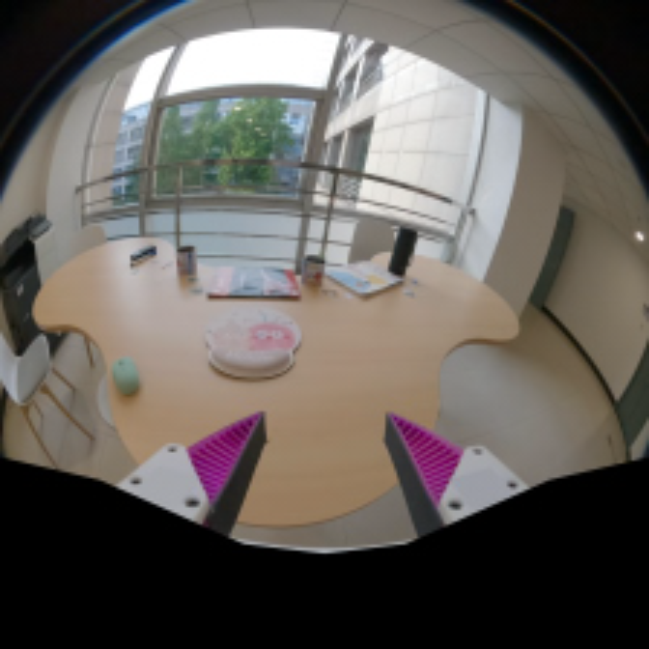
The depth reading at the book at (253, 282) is 0.78 meters.
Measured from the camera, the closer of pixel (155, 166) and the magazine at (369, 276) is the magazine at (369, 276).
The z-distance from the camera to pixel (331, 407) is 0.45 meters.
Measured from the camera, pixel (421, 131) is 2.08 meters away.
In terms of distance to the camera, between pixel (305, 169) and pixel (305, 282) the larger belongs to pixel (305, 169).
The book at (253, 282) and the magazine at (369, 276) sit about 0.44 meters from each other.
